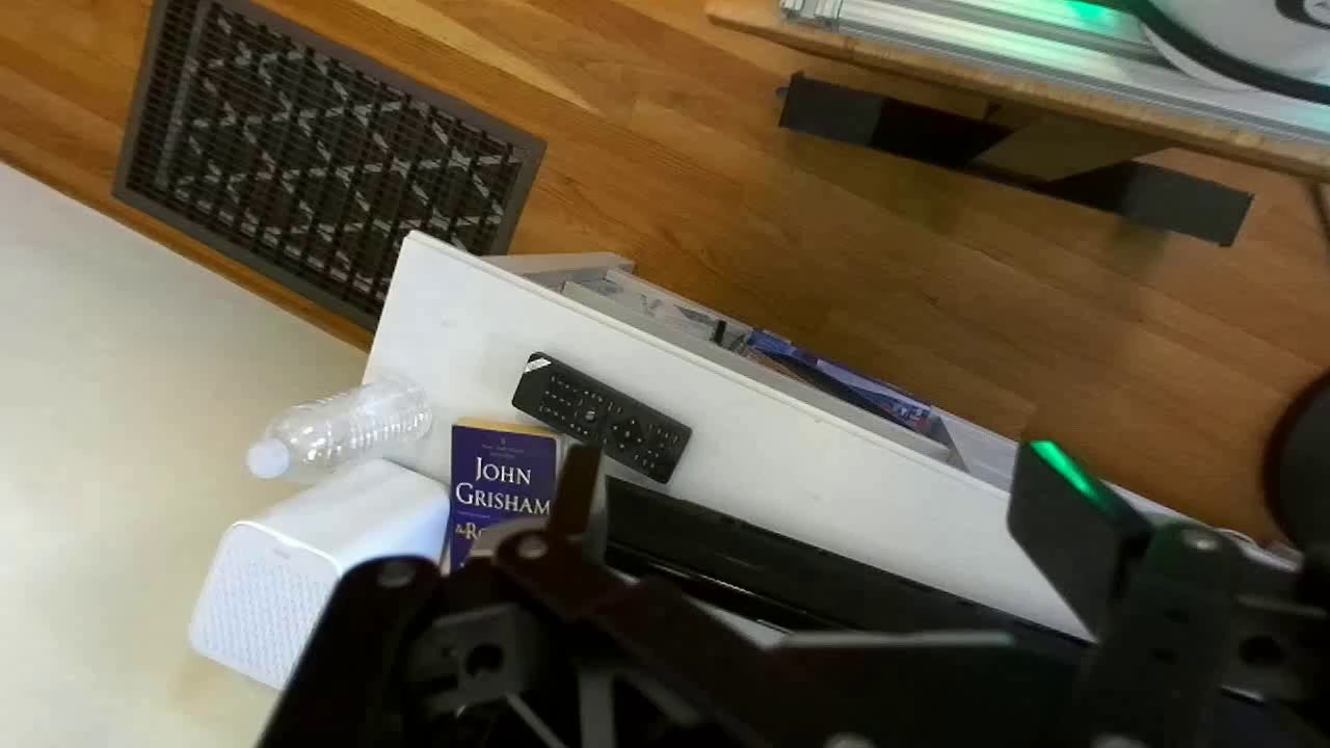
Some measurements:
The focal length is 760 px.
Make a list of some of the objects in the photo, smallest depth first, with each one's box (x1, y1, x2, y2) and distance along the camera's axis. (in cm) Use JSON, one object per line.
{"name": "white speaker", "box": [189, 460, 449, 689], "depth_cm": 59.0}
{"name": "clear plastic bottle", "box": [246, 378, 432, 483], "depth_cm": 59.6}
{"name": "black soundbar", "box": [606, 478, 1300, 748], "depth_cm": 62.8}
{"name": "black remote control", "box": [512, 352, 691, 483], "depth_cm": 68.7}
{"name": "blue paperback book", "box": [448, 420, 558, 570], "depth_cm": 71.4}
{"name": "metal floor vent", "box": [115, 0, 544, 328], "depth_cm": 148.3}

